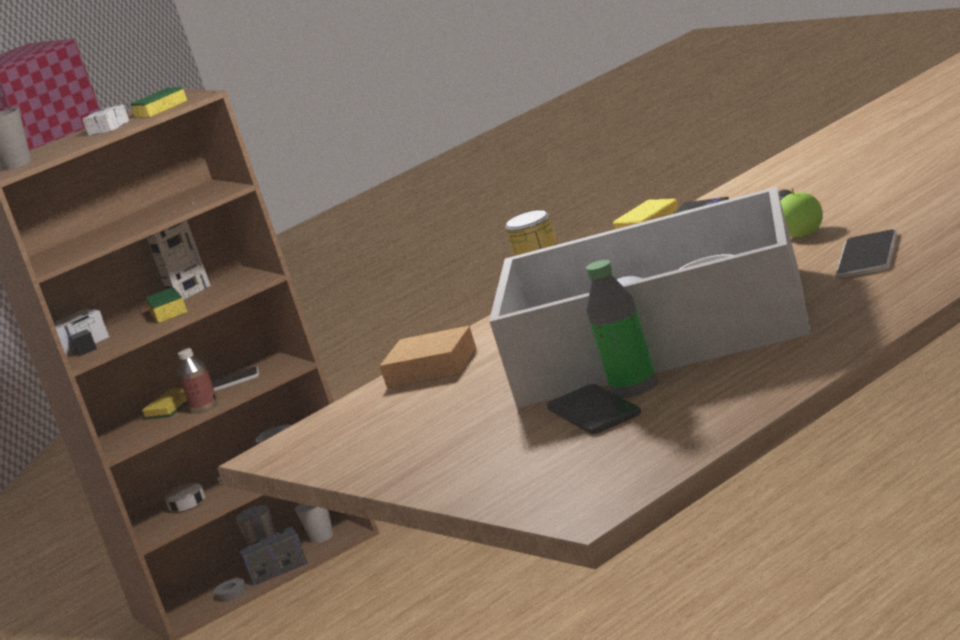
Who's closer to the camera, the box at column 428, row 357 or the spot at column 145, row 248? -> the box at column 428, row 357
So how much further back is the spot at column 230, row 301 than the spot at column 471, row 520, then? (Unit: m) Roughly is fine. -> about 2.2 m
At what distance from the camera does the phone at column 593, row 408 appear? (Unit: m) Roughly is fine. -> about 2.5 m
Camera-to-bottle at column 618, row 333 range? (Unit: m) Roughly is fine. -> about 2.5 m
